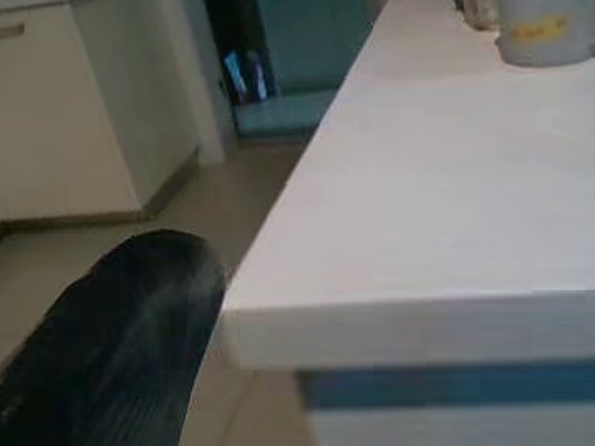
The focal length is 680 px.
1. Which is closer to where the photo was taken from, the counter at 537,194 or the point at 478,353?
point at 478,353
